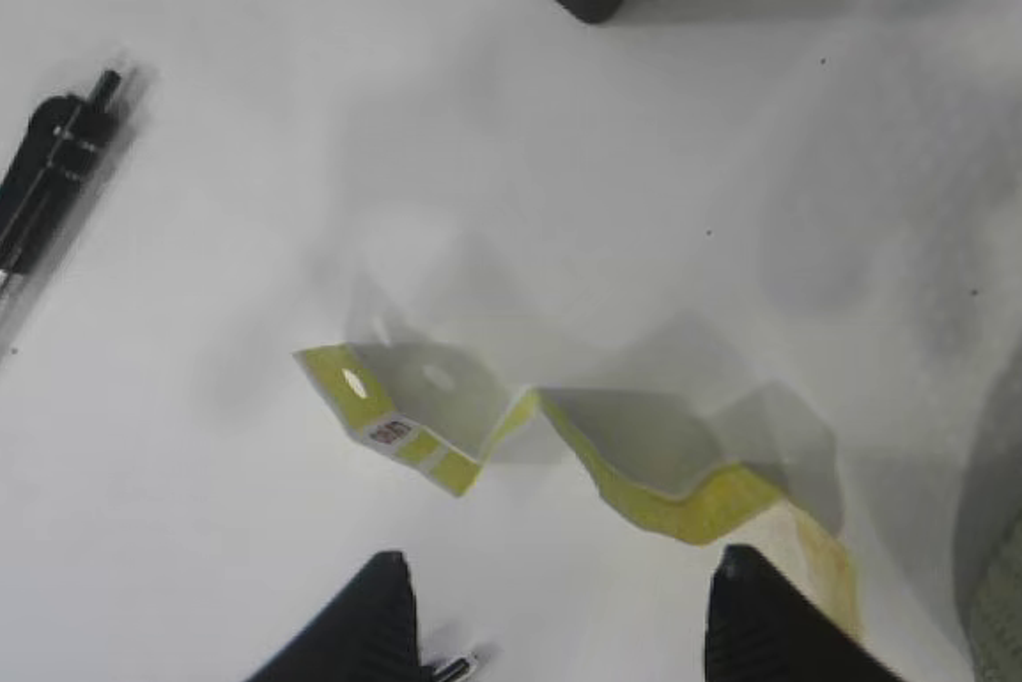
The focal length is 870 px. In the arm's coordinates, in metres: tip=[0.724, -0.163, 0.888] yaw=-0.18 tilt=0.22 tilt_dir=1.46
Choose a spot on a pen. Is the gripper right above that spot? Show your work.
Pen: at (71, 128)
Where the gripper would land: (554, 427)
Offset right in the image ≈ -0.107 m
Offset up in the image ≈ 0.067 m
Image right, in the arm's axes = (cos(yaw), sin(yaw)) = (cos(-0.18), sin(-0.18)) = (0.984, -0.179)
Image up, in the arm's axes = (-sin(yaw), cos(yaw)) = (0.179, 0.984)
Move = offset right × image right + offset up × image up = -0.107 × (0.984, -0.179) + 0.067 × (0.179, 0.984) = (-0.093, 0.085) m
New position = tip + move = (0.724, -0.163) + (-0.093, 0.085) = (0.631, -0.078) m
Length of the move = √((-0.093)² + 0.085²) = 0.126 m
Lined up (within 0.02 m)? 0.126 ≥ 0.02, so no
